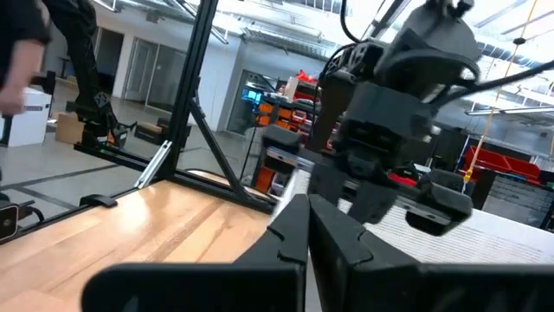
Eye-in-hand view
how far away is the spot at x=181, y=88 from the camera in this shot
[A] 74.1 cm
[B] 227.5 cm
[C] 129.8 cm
[A] 74.1 cm
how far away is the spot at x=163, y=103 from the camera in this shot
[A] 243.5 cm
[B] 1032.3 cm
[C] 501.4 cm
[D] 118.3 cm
[C] 501.4 cm
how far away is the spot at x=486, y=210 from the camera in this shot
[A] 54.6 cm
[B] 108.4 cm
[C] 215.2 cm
[C] 215.2 cm
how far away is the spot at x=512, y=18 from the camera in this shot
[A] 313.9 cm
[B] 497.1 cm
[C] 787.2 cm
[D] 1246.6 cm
[A] 313.9 cm
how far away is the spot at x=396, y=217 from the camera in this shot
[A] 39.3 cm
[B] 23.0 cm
[A] 39.3 cm
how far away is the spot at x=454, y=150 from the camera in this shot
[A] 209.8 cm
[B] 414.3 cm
[B] 414.3 cm
